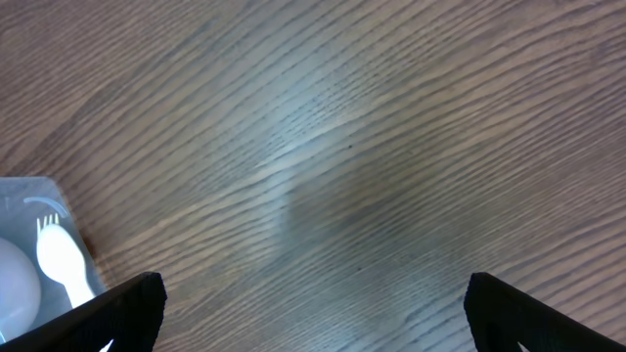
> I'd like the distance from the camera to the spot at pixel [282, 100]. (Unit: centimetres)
25.1
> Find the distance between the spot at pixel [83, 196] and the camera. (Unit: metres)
0.268
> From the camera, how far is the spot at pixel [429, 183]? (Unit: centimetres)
24.7
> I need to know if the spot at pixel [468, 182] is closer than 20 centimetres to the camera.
no
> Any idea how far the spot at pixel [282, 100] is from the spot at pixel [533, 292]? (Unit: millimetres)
250
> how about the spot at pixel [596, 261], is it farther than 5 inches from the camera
yes
